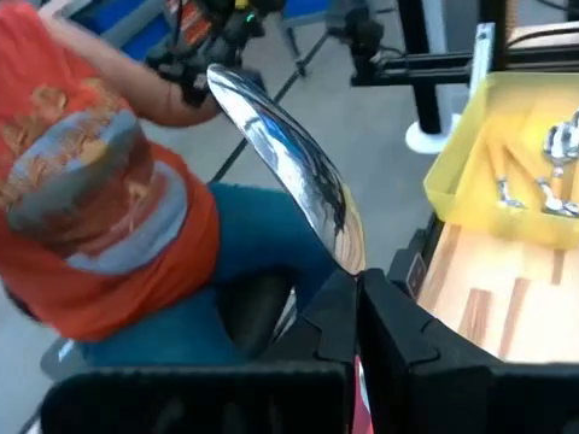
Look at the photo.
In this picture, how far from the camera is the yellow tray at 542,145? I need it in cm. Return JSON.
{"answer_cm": 52.9}
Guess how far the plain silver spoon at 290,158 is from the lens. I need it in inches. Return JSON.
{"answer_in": 3.8}
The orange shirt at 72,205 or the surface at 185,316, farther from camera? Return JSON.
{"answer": "surface at 185,316"}
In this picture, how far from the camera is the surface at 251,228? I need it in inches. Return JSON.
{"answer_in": 32.8}
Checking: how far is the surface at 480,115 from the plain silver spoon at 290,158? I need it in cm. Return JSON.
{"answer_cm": 57.9}
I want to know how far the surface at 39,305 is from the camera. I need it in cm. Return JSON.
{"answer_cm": 67.9}
